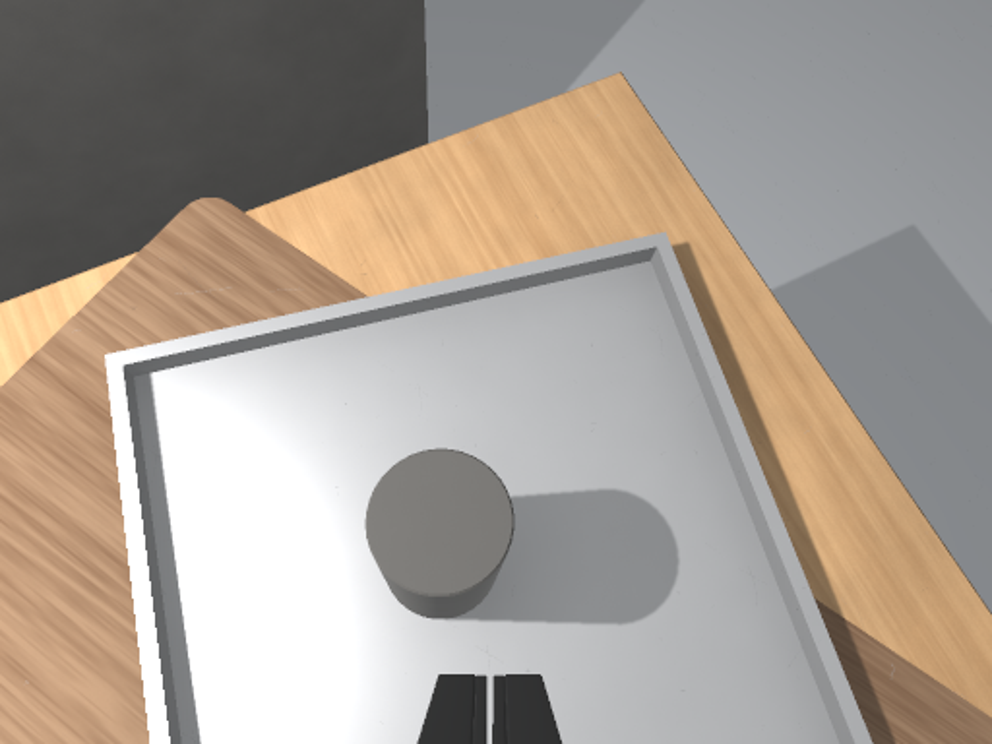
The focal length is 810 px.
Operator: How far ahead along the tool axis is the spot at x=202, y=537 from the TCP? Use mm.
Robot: About 183 millimeters, forward only.
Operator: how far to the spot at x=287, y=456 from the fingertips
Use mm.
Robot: I'd put it at 217 millimeters.
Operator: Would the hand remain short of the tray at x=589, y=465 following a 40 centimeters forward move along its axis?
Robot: nope
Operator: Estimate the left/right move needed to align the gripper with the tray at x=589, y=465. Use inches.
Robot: Should be 1.6 inches right.
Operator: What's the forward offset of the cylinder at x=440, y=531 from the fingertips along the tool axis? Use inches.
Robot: 4.4 inches from the fingertips.
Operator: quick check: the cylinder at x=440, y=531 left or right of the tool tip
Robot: Easy: left.
